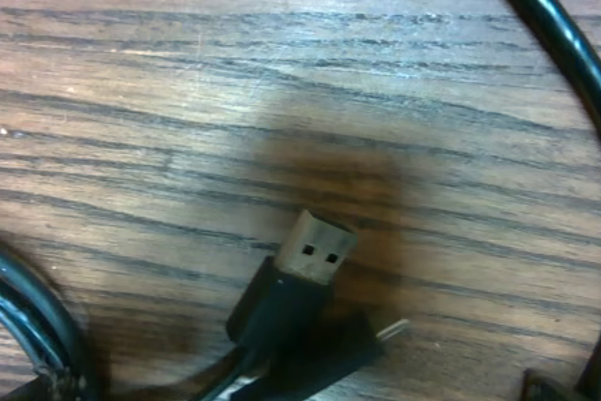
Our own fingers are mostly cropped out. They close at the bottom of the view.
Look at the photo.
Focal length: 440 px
Depth aside, aligning with the smaller plug seen at (384, 332) needs a move of 0.017 meters right and 0.011 meters up.
In the plane normal to the approach direction, the tool must move to align with the rectangular metal USB plug seen at (312, 251) by 0.001 meters right and 0.031 meters up.
The along-axis distance from the fingertips to the smaller plug seen at (384, 332) works out to 0.008 meters.
The forward offset of the rectangular metal USB plug seen at (312, 251) from the gripper's fingertips along the tool axis is 0.008 meters.
